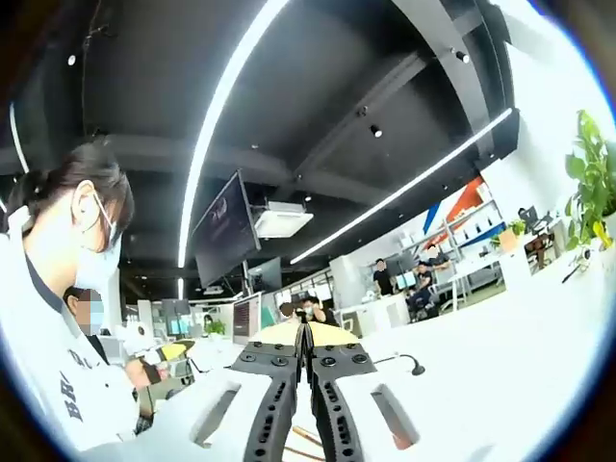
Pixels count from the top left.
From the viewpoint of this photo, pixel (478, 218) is 135.8 in away.
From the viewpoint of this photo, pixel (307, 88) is 78.1 in away.
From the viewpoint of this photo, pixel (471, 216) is 143.4 in away.
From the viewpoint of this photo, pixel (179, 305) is 142.6 in away.
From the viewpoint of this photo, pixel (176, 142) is 86.1 in away.
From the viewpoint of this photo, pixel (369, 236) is 227.2 in away.
